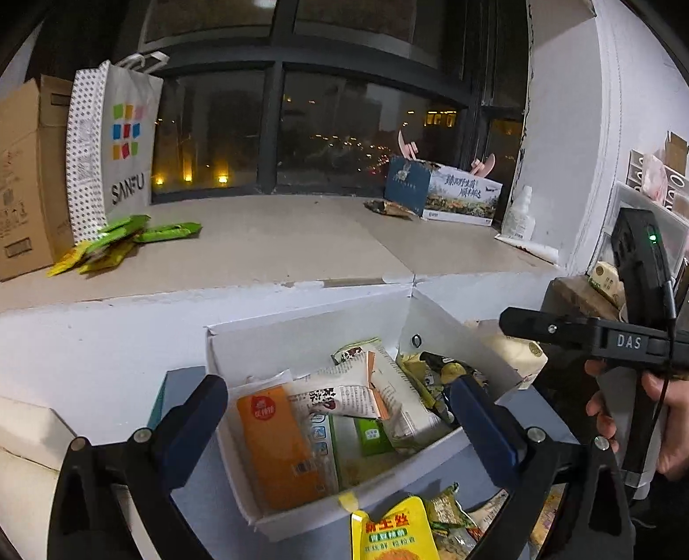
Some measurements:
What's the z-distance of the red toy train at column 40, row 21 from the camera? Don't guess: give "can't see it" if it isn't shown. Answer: can't see it
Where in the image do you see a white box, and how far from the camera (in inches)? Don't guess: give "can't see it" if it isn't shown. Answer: column 302, row 328, 12.7 inches
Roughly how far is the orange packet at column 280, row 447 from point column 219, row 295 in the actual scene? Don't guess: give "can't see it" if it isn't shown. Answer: 7.6 inches.
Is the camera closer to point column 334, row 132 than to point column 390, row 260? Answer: No.
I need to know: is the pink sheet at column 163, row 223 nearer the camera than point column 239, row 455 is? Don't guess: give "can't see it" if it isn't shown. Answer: can't see it
